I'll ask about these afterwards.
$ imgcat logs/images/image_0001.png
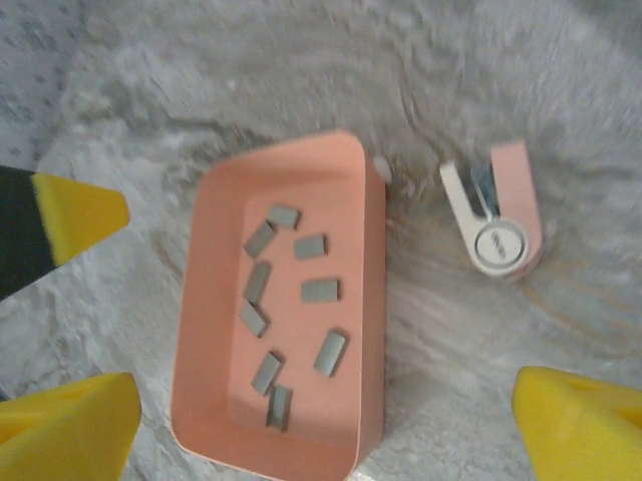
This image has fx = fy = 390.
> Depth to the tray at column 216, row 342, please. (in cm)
27.3 cm
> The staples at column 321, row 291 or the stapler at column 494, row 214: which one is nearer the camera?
The stapler
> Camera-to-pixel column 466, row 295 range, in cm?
20.4 cm
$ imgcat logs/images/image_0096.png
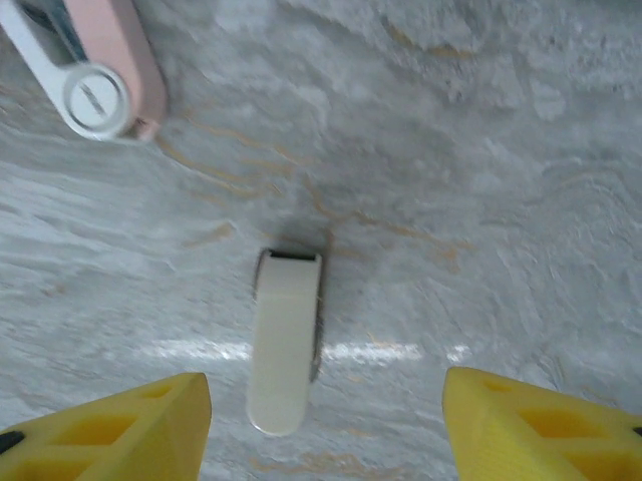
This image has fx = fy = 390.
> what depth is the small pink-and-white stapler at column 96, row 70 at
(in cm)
13.7 cm
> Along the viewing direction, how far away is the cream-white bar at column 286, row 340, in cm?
14.3 cm
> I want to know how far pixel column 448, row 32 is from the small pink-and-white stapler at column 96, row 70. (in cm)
13.1 cm
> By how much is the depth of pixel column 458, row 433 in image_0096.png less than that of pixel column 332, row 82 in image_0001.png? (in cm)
20.1 cm
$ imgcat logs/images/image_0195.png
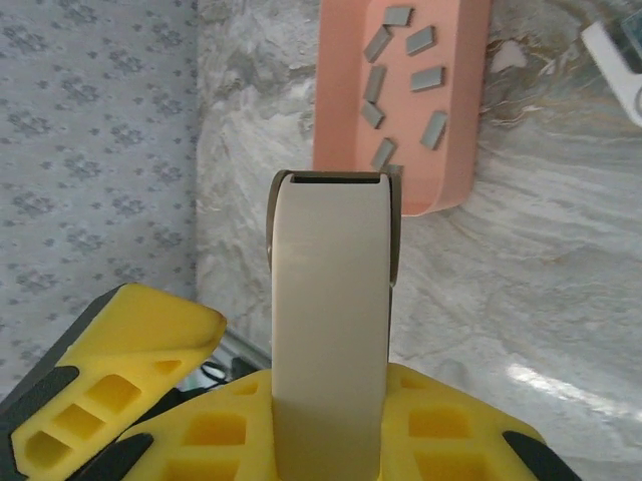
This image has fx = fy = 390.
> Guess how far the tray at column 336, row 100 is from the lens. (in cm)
33.0 cm
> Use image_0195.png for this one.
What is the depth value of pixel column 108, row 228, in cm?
63.7 cm
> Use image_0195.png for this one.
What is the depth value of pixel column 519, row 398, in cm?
24.5 cm
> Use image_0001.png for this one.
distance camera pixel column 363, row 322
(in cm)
19.2 cm
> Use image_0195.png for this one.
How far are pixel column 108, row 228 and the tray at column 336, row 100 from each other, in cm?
48.4 cm
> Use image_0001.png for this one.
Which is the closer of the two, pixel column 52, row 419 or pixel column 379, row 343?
Pixel column 52, row 419
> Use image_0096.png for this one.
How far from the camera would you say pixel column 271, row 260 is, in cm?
15.4 cm
